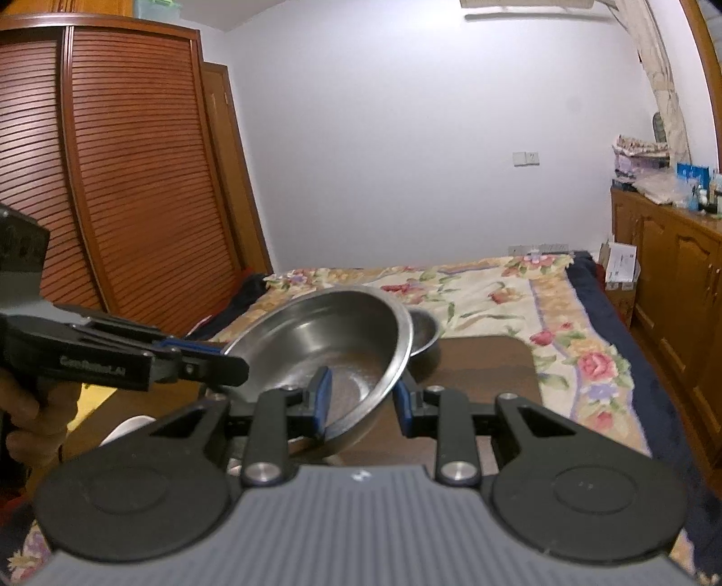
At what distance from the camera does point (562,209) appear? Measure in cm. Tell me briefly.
The depth at point (562,209) is 173 centimeters.
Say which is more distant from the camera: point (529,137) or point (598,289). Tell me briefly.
For point (529,137) versus point (598,289), the deeper object is point (529,137).
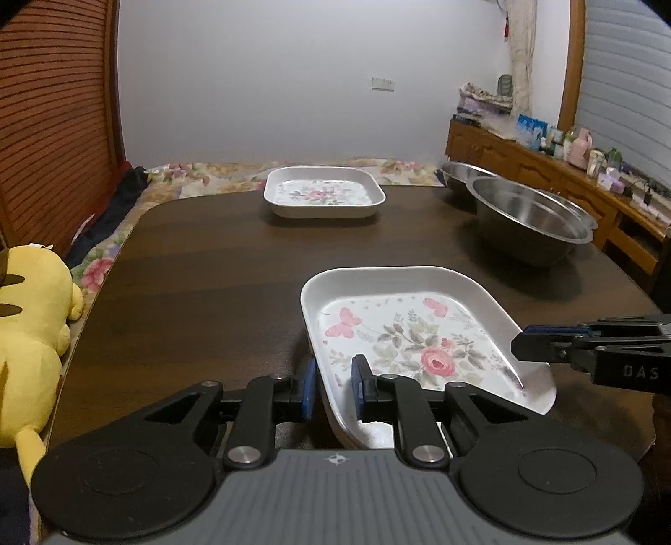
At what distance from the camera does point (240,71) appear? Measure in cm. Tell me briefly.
The depth at point (240,71) is 150 centimeters.
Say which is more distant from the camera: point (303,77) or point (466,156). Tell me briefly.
For point (303,77) versus point (466,156), the deeper object is point (466,156).
